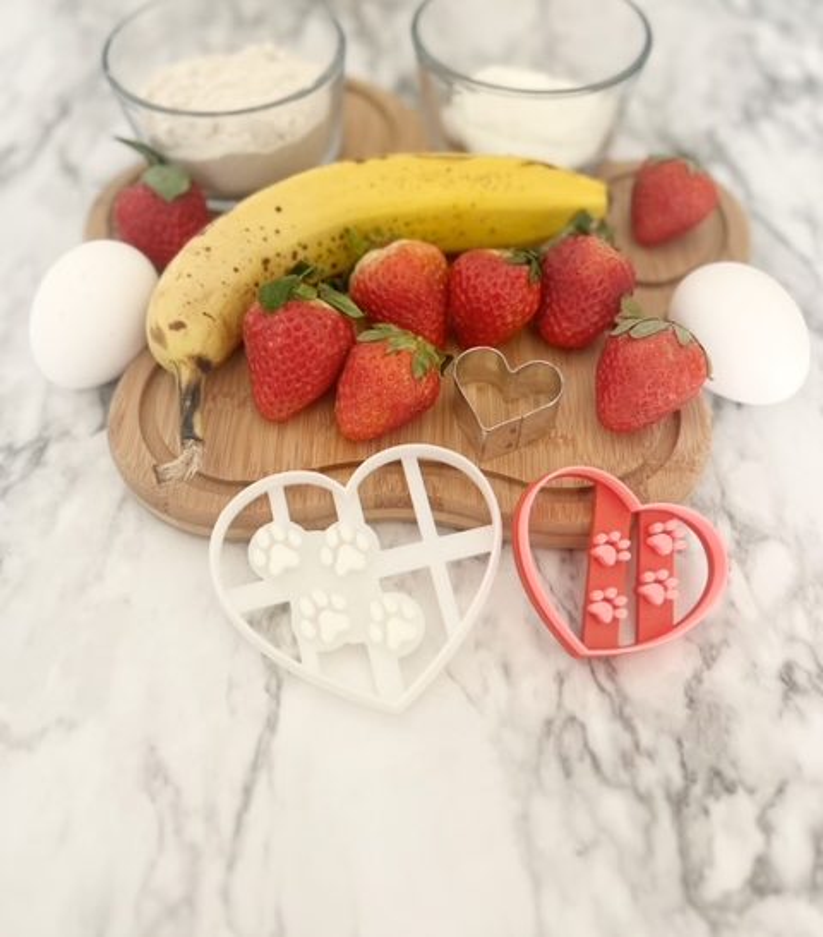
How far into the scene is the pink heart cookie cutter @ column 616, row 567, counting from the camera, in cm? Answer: approximately 48.0 centimetres
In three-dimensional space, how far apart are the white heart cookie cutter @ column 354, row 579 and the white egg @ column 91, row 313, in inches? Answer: approximately 5.3 inches
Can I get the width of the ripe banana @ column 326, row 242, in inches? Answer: approximately 1.5 inches
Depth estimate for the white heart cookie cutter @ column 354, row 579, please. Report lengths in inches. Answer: approximately 18.9 inches
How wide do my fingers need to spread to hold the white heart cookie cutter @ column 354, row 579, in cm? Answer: approximately 9.1 centimetres
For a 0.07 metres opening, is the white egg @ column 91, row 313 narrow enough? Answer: yes
